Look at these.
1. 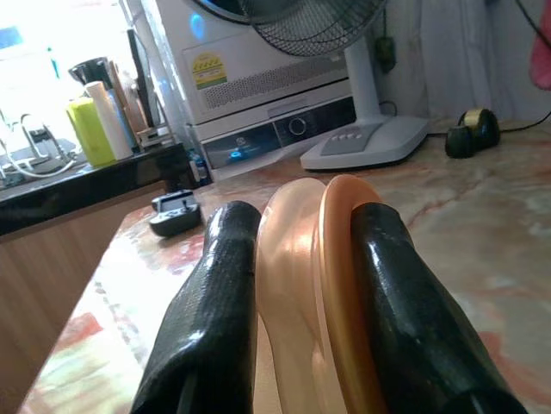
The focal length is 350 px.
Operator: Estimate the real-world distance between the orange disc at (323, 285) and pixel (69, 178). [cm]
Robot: around 123.0 cm
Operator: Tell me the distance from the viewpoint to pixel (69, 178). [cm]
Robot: around 109.8 cm
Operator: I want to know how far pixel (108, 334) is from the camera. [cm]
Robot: around 38.2 cm
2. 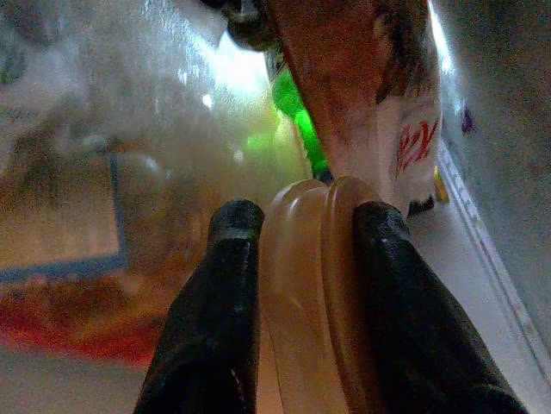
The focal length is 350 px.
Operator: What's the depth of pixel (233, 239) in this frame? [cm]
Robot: around 7.7 cm
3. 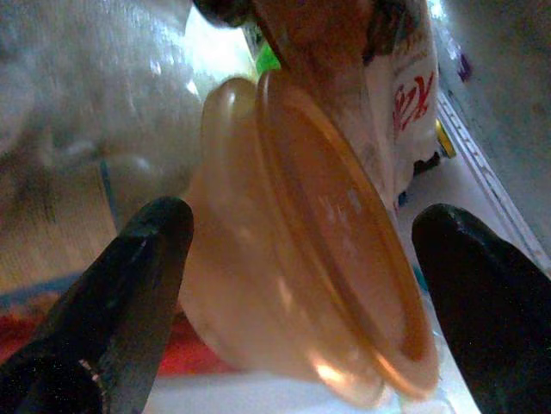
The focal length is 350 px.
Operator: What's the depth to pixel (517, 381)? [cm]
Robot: around 6.2 cm
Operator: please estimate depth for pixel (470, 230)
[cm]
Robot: around 7.9 cm
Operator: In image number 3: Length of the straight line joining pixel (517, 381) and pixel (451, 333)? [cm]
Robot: around 2.1 cm
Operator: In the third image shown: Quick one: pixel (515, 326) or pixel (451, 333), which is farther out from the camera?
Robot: pixel (451, 333)
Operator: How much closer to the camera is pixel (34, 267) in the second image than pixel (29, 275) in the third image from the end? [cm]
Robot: 92.4 cm
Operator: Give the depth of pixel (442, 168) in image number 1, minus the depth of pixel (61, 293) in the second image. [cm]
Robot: 34.2 cm
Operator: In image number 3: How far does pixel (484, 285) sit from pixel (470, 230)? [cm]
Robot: around 1.4 cm
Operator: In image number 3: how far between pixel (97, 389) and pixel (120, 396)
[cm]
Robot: around 0.8 cm
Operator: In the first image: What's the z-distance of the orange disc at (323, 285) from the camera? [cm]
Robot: around 7.2 cm
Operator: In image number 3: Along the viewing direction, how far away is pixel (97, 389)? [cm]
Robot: around 5.4 cm
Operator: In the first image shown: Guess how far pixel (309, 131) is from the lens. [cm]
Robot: around 104.7 cm
